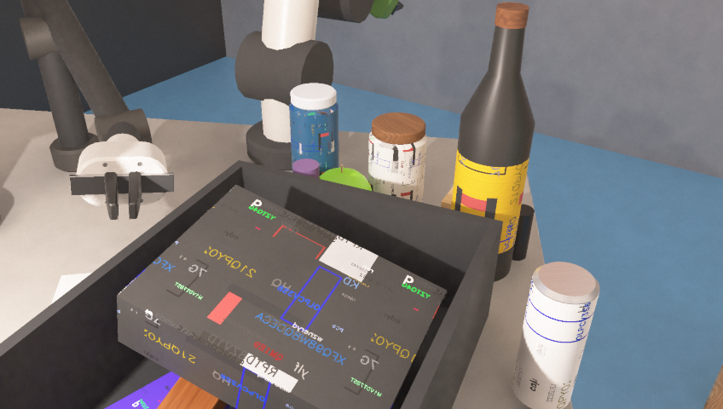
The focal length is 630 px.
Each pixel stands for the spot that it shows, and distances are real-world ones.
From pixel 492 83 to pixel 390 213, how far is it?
0.164m

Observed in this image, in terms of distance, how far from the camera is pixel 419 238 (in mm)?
647

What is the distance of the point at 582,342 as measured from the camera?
524 mm

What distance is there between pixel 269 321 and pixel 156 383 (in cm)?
12.8

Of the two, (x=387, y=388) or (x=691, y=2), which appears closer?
(x=387, y=388)

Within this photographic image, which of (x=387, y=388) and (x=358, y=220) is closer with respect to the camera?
(x=387, y=388)

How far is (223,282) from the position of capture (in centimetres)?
51.0

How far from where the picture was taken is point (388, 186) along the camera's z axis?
807 mm

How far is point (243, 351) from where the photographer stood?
46.7 centimetres

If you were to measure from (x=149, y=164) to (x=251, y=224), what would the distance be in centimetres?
18.0

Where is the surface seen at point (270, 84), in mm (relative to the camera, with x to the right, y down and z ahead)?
(-127, -167, 884)

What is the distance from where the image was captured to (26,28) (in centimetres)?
81.9

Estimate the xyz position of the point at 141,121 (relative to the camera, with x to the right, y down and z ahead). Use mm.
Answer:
(-282, -107, 813)

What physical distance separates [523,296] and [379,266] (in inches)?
8.58

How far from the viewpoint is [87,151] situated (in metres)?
0.685

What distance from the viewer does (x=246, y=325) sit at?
0.485 metres

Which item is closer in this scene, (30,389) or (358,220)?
(30,389)
